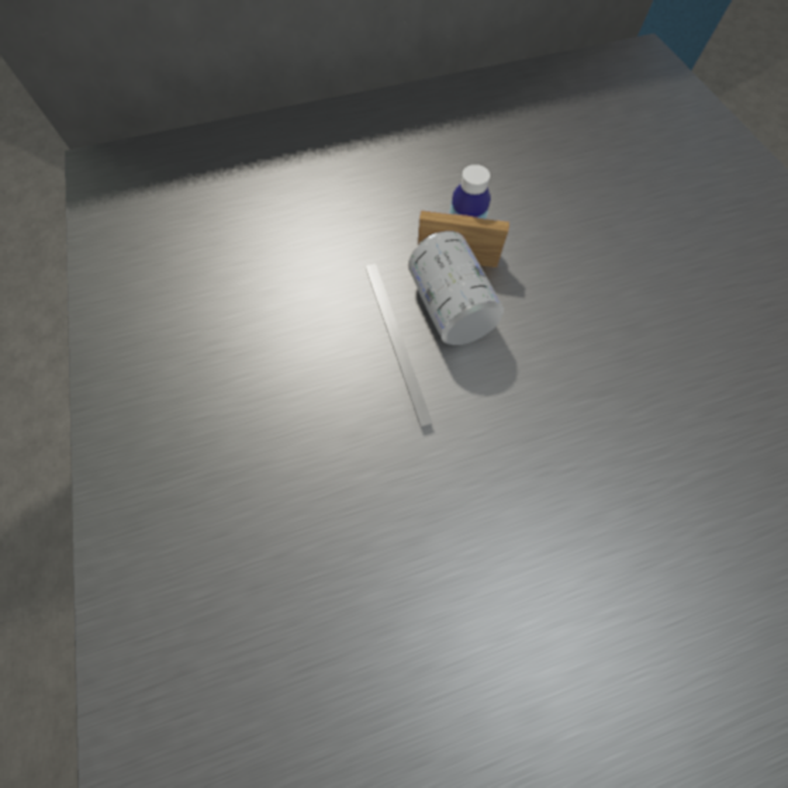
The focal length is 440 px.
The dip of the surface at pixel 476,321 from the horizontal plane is 90 deg.
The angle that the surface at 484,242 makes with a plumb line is 0 deg.
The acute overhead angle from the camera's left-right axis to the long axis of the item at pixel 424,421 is 73 deg.
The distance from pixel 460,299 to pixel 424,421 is 13.3 cm.
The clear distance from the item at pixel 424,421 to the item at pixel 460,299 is 3.6 cm.
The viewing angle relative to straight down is 24 deg.
